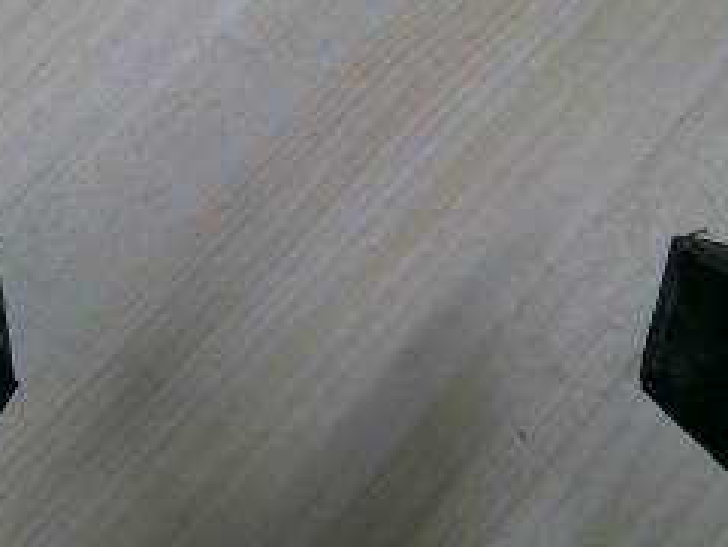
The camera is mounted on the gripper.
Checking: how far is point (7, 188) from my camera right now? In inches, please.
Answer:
about 4.7 inches
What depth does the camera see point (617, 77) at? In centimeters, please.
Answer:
about 14.3 centimeters
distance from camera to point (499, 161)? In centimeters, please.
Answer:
about 13.6 centimeters
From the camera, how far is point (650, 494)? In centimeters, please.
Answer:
about 13.1 centimeters
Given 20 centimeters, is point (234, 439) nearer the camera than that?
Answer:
yes
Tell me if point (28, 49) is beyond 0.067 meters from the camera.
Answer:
yes
